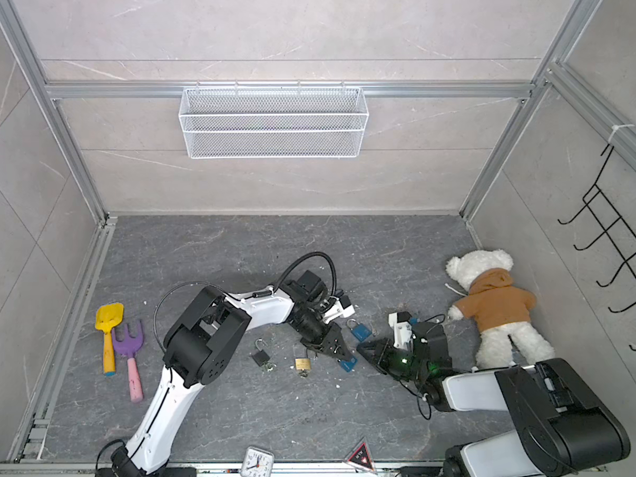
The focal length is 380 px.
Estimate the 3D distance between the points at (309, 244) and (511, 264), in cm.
53.9
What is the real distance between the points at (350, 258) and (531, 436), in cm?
68.9
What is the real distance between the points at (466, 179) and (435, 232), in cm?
18.9
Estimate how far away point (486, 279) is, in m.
0.97
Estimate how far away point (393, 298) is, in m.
1.03
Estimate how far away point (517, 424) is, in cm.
48.9
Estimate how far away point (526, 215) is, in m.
1.01
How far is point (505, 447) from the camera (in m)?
0.55
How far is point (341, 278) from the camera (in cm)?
107.9
